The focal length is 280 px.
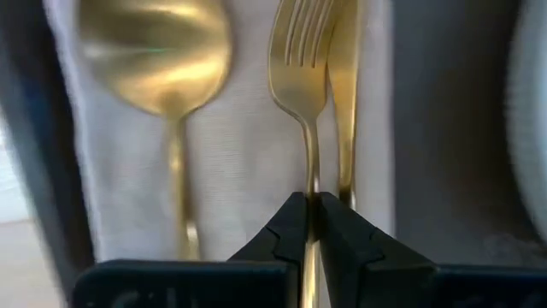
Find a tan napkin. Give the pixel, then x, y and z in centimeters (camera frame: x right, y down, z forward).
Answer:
(239, 154), at (-1.5, -0.1, 11.6)

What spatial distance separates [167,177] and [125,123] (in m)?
0.028

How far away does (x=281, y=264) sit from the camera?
36mm

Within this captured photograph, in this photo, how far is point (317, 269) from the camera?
4.37 inches

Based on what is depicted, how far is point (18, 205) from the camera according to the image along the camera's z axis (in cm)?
11.9

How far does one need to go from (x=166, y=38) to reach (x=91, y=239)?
0.093 meters

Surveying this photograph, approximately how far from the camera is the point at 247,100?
0.114 meters

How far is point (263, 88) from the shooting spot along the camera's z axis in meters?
0.113

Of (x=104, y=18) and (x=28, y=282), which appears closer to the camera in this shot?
(x=104, y=18)

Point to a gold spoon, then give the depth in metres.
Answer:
[158,60], 0.107 metres

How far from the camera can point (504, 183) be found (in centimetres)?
12.0

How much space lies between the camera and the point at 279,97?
0.364 ft

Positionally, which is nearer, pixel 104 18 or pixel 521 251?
pixel 104 18

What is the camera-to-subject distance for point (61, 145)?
11.6 cm

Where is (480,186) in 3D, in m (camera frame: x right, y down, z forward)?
(0.090, 0.013, 0.120)

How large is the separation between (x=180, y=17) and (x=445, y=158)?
0.401ft

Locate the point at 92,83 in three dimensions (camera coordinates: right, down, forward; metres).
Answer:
(-0.074, -0.029, 0.110)

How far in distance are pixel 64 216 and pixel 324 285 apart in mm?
115
